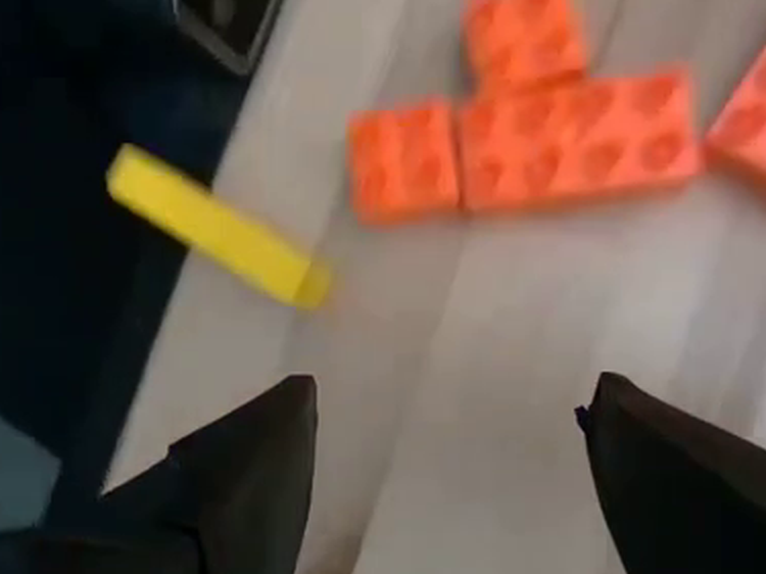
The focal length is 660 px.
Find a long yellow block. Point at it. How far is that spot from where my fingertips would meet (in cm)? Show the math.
Where the fingertips would meet: pixel (460, 398), depth: about 10.9 cm
Long yellow block: pixel (152, 188), depth: about 21.7 cm
Ahead = object depth - fingertip depth = 21.7 - 10.9 = 10.8 cm
Right of the fingertips: about -9.1 cm
Down from the fingertips: about -5.0 cm
Straight-line distance = sqrt(ahead^2 + right^2 + down^2) = sqrt(10.8^2 + (-9.1)^2 + (-5.0)^2) = 15.0 cm
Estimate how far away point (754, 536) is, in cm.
6.5
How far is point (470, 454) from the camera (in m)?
0.200
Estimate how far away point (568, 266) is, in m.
0.200
